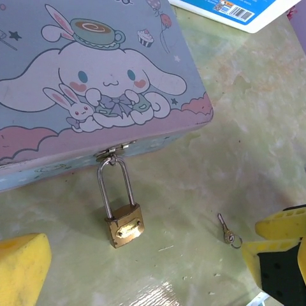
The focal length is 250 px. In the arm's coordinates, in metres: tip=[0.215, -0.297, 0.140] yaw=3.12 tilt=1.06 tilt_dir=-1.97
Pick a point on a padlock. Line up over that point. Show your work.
Padlock: pixel (125, 225)
Spot straight below the gripper: (83, 247)
Offset right in the image ≈ 0.025 m
Offset up in the image ≈ 0.017 m
Image right, in the arm's axes = (cos(yaw), sin(yaw)) = (cos(3.12), sin(3.12)) = (-1.000, 0.022)
Image up, in the arm's axes = (-sin(yaw), cos(yaw)) = (-0.022, -1.000)
Move = offset right * image right + offset up * image up = 0.025 * (-1.000, 0.022) + 0.017 * (-0.022, -1.000) = (-0.025, -0.016) m
New position = tip + move = (0.215, -0.297) + (-0.025, -0.016) = (0.190, -0.313) m
Length of the move = sqrt((-0.025)^2 + (-0.016)^2) = 0.030 m
Lined up before the move (within 0.02 m)? 0.030 >= 0.02, so no
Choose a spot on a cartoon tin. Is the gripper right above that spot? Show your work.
Cartoon tin: pixel (82, 76)
Spot straight below the gripper: (83, 247)
Offset right in the image ≈ -0.036 m
Offset up in the image ≈ 0.092 m
Image right, in the arm's axes = (cos(yaw), sin(yaw)) = (cos(3.12), sin(3.12)) = (-1.000, 0.022)
Image up, in the arm's axes = (-sin(yaw), cos(yaw)) = (-0.022, -1.000)
Move = offset right * image right + offset up * image up = -0.036 * (-1.000, 0.022) + 0.092 * (-0.022, -1.000) = (0.034, -0.093) m
New position = tip + move = (0.215, -0.297) + (0.034, -0.093) = (0.249, -0.390) m
Length of the move = sqrt(0.034^2 + (-0.093)^2) = 0.099 m
Lined up (within 0.02 m)? 0.099 >= 0.02, so no
